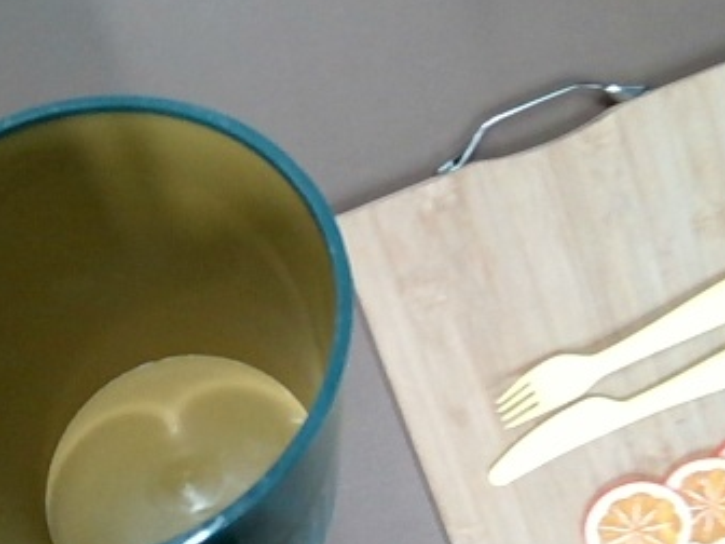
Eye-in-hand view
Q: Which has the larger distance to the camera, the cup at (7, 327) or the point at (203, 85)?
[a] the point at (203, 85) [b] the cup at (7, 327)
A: a
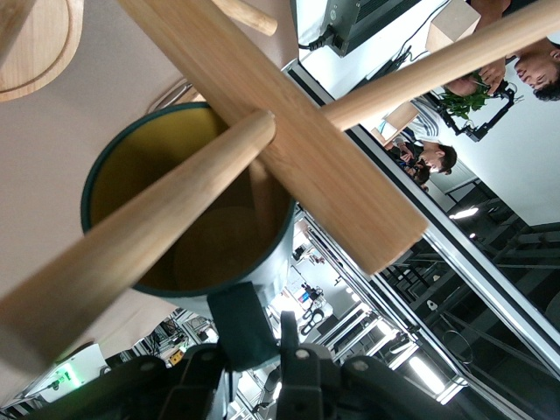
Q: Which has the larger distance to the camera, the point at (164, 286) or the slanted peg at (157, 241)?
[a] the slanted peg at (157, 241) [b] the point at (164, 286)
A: b
